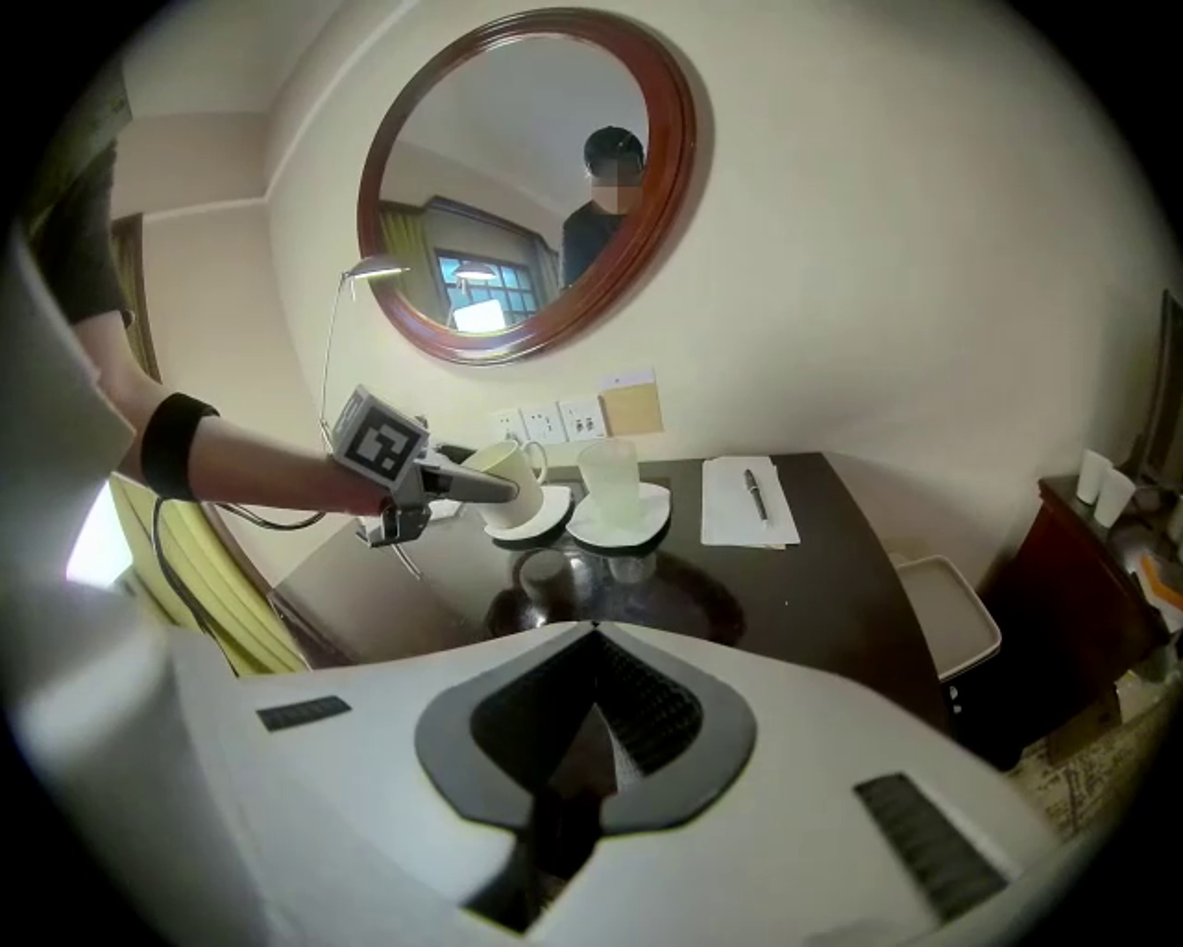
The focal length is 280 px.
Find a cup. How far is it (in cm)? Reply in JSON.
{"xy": [618, 474], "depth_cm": 32.7}
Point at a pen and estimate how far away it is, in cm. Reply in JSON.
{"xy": [749, 478], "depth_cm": 38.7}
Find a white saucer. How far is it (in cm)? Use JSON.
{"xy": [585, 524], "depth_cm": 39.5}
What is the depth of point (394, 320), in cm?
54.6
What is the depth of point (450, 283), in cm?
47.5
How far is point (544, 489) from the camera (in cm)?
51.2
